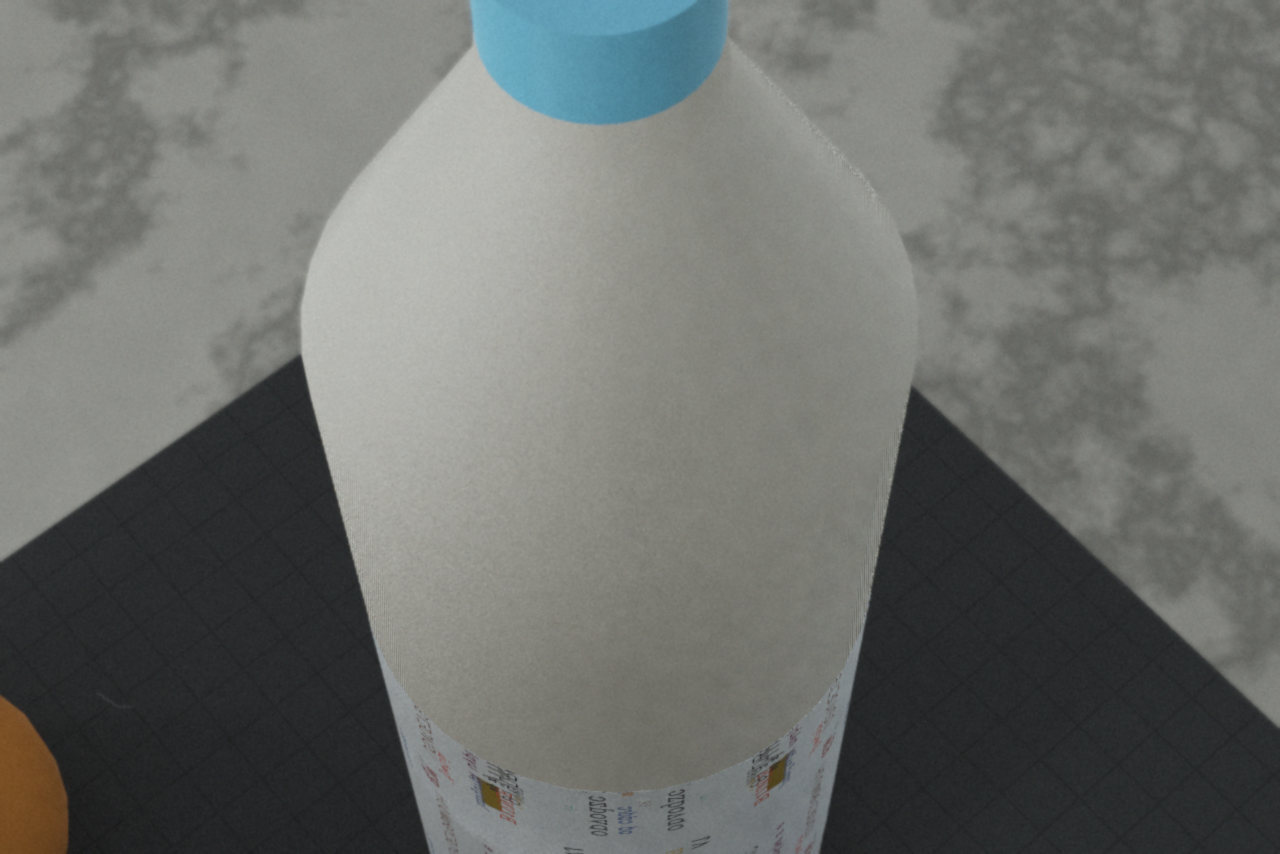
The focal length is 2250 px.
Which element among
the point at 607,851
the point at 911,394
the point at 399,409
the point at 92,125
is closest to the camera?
the point at 399,409

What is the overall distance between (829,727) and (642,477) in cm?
12.1

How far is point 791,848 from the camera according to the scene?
17.10 inches

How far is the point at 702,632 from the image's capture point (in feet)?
1.036

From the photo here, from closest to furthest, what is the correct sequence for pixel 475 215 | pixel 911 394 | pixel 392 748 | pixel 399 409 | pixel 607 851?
pixel 475 215
pixel 399 409
pixel 607 851
pixel 392 748
pixel 911 394

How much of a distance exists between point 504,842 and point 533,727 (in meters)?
0.063

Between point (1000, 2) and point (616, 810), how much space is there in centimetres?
135.7

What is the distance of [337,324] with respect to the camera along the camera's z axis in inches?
12.05

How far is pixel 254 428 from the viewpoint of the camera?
0.578m

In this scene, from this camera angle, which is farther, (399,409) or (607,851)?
(607,851)

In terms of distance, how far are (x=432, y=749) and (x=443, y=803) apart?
0.028 m

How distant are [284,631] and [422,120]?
11.07 inches

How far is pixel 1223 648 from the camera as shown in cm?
139.4

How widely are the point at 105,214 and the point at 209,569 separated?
1.052m

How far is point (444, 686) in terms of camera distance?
35.0 cm

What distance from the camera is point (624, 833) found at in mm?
383

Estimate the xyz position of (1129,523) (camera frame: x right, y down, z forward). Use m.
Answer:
(0.313, 0.062, 1.438)

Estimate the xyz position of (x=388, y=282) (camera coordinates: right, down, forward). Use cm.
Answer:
(-3.3, -1.9, 29.3)

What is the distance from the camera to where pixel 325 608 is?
0.553 meters

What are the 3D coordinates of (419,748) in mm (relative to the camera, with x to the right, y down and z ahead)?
(-39, 57, 396)

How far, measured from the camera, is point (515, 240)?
0.273 m

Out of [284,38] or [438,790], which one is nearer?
[438,790]

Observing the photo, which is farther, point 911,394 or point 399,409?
point 911,394
